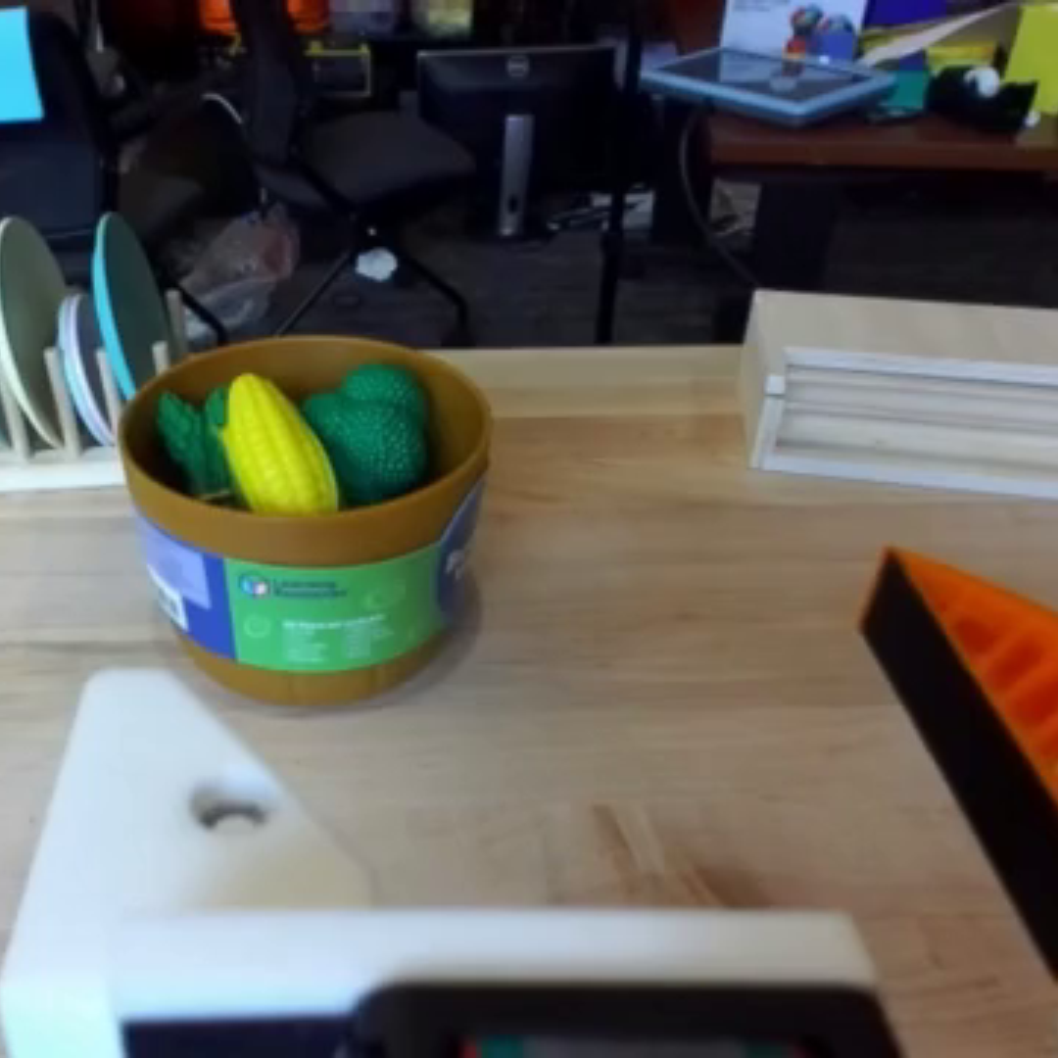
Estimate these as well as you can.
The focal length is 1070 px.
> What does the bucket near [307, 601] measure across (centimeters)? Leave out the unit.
11.8
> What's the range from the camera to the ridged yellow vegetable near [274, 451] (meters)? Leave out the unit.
0.381
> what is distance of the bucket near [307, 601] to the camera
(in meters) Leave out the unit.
0.369
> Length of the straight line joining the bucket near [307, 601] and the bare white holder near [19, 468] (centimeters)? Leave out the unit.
23.7
